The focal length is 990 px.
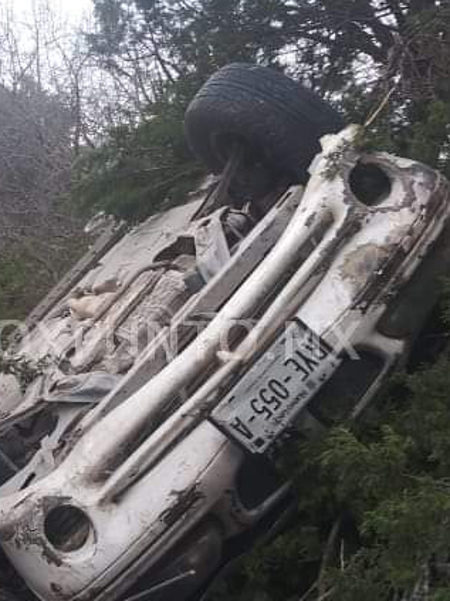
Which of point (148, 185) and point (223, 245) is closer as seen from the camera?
point (223, 245)

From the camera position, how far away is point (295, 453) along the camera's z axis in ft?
11.0

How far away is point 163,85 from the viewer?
7184mm

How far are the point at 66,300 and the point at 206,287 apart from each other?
134cm

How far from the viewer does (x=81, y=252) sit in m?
8.65

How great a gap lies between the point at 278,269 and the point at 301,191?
26.3 inches

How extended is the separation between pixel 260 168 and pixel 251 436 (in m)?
1.99

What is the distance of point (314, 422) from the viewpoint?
11.0 ft

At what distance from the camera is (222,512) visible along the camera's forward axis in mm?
3223

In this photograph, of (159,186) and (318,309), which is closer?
(318,309)

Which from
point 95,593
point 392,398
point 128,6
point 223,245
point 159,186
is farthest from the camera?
point 128,6

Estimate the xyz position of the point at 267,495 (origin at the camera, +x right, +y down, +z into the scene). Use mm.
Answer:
(139, 656, 3338)

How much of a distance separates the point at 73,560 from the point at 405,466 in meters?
1.06

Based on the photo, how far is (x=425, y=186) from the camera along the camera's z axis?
152 inches

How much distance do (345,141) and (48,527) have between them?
1.92 meters

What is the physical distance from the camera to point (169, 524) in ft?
10.1

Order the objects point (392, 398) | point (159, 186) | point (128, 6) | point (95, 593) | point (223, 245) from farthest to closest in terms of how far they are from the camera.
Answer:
point (128, 6)
point (159, 186)
point (223, 245)
point (392, 398)
point (95, 593)

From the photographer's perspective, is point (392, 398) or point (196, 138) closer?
point (392, 398)

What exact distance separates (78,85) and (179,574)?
33.7ft

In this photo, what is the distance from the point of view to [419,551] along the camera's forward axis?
2.47m

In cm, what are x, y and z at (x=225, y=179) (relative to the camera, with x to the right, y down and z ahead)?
(-1, -58, 485)

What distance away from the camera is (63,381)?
3981mm

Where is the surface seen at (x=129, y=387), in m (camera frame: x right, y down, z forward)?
(-0.35, 0.32, 3.57)
